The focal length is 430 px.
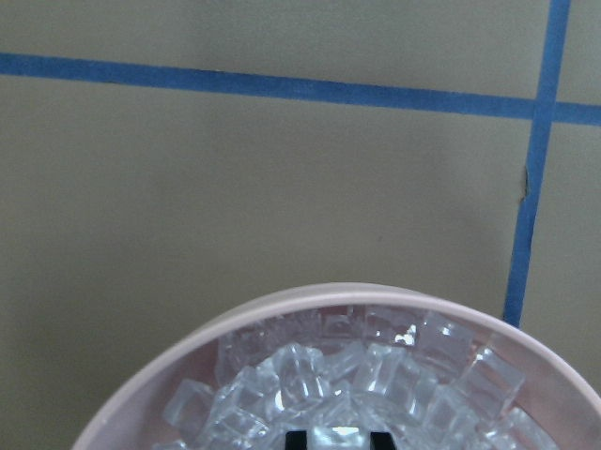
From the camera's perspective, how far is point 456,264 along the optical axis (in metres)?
0.227

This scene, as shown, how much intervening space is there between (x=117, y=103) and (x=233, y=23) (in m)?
0.067

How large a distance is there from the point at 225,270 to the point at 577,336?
0.194 meters

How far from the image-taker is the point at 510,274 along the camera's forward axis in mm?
230

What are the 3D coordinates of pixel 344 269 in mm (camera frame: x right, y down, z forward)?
(22, 24, 225)

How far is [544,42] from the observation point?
0.212 m

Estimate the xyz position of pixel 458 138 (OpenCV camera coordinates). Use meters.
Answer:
(0.079, -0.043, 0.218)

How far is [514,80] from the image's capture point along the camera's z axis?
214 millimetres

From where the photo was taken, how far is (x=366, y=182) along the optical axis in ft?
0.719

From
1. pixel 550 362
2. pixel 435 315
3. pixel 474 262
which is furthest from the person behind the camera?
pixel 474 262

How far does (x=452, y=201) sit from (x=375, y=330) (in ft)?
0.281

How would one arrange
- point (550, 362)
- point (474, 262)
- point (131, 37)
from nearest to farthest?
point (550, 362) → point (131, 37) → point (474, 262)

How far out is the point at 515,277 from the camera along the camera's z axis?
230 millimetres

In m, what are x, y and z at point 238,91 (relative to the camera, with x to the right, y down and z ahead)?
(-0.030, -0.064, 0.210)

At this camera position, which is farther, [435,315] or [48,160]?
[48,160]

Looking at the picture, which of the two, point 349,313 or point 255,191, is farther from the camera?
point 255,191

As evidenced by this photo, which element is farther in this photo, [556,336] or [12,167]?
[556,336]

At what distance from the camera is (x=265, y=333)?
0.176 metres

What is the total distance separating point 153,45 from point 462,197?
169 mm

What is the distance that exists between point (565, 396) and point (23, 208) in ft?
0.809

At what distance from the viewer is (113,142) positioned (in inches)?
8.31

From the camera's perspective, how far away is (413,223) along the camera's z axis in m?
0.223

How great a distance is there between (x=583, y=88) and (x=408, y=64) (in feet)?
0.294
